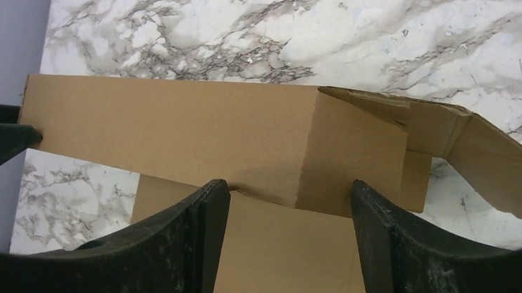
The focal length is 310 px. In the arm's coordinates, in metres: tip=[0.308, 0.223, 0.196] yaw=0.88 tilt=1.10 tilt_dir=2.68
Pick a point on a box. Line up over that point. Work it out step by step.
Box: at (286, 139)
Spot straight below the gripper: (288, 187)
Gap right in the image ≈ 0.003 m
Gap up in the image ≈ 0.022 m
Image right, in the arm's axes = (cos(yaw), sin(yaw)) = (cos(0.88), sin(0.88)) = (0.637, 0.771)
Image up, in the arm's axes = (-sin(yaw), cos(yaw)) = (-0.771, 0.637)
Move = gap right × image right + gap up × image up = 0.003 × (0.637, 0.771) + 0.022 × (-0.771, 0.637) = (-0.015, 0.016) m
Target = tip + move = (0.308, 0.223) + (-0.015, 0.016) = (0.293, 0.239) m
Distance to move = √((-0.015)² + 0.016²) = 0.022 m
Already lined up (within 0.02 m)? 0.022 ≥ 0.02, so no
